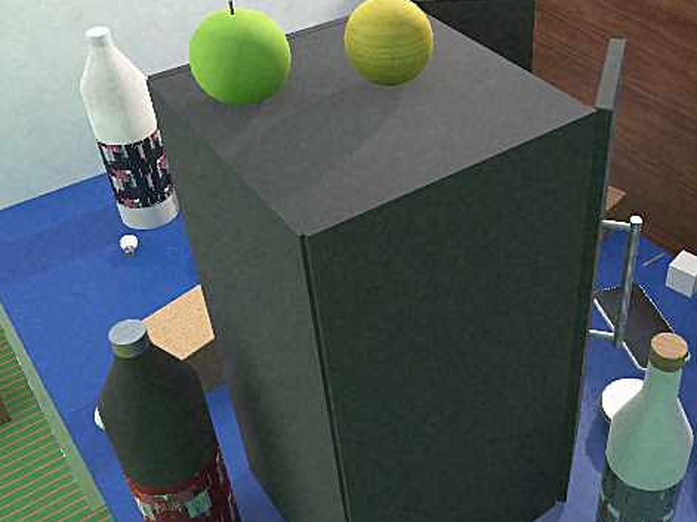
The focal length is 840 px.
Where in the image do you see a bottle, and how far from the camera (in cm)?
(128, 135), 126.8 cm

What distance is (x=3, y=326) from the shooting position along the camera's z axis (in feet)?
5.14

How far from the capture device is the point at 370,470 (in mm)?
683

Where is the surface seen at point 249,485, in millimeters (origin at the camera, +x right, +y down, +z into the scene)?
(-109, 252, 989)

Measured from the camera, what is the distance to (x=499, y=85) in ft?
2.09

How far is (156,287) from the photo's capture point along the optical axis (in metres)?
1.27

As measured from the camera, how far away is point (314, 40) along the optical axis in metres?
0.72

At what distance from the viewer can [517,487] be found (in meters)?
0.84

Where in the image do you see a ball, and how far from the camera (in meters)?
[388,40], 0.601 meters

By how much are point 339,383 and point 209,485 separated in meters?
0.30

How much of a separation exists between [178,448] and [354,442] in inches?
8.20

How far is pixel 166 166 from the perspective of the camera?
1348 millimetres

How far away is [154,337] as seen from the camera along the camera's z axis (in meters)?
1.07

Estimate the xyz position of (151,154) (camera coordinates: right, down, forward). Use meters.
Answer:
(-0.288, -0.159, 1.306)

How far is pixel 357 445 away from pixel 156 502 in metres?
0.27
